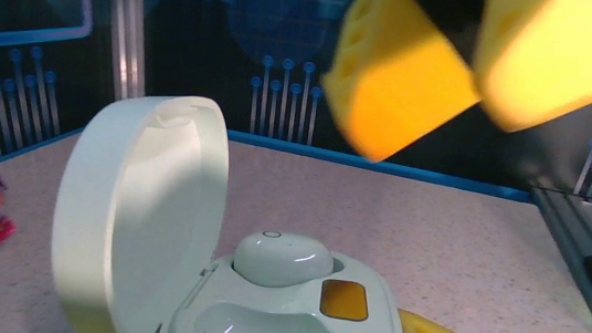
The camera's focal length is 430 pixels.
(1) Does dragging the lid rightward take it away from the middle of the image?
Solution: No.
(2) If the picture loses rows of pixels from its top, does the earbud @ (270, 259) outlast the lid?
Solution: Yes.
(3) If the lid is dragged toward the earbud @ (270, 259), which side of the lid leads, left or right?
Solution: Right.
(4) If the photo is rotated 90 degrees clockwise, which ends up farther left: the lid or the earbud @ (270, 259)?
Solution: The earbud.
